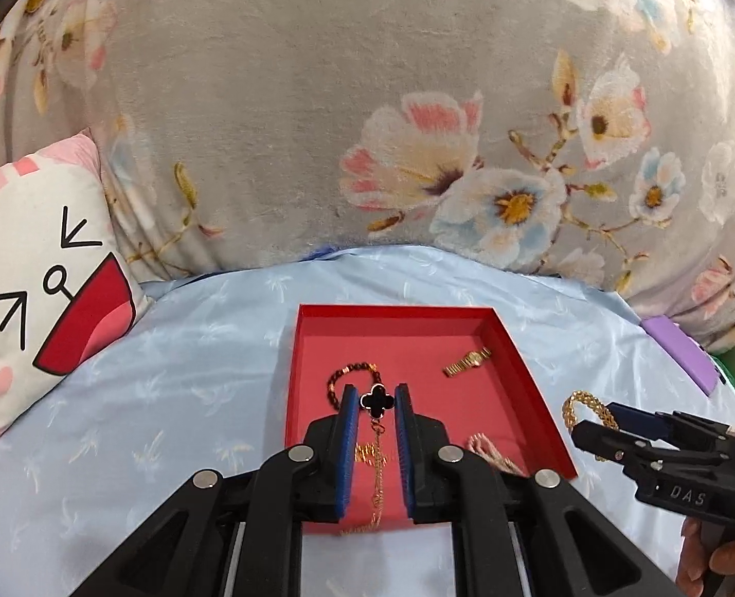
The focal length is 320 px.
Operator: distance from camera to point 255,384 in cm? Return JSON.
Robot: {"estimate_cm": 32.1}
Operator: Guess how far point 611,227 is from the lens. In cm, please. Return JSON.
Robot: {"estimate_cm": 43.7}
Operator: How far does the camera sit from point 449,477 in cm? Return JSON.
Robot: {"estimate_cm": 6.6}
